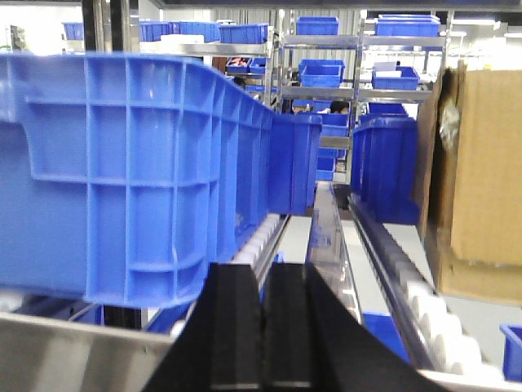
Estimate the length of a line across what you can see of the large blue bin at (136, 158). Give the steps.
Real span ~ 17.2 cm
Edges: (136, 55), (136, 307)
Span in pixels = 307 - 55 = 252 px
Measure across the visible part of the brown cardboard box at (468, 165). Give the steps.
Real span ~ 19.5 cm
Edges: (468, 72), (468, 296)
Span in pixels = 296 - 72 = 224 px
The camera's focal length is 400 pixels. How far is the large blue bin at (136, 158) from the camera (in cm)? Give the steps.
Depth = focal length * real span / span in pixels = 400 * 17.2 / 252 = 27.3 cm
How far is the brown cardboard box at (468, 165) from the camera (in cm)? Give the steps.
Depth = focal length * real span / span in pixels = 400 * 19.5 / 224 = 34.8 cm
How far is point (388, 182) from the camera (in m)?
0.68
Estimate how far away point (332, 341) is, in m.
0.08
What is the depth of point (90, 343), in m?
0.23
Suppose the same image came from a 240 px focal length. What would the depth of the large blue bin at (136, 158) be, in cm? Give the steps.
Depth = focal length * real span / span in pixels = 240 * 17.2 / 252 = 16.4 cm
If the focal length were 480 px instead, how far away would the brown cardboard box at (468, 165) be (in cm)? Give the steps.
Depth = focal length * real span / span in pixels = 480 * 19.5 / 224 = 41.8 cm
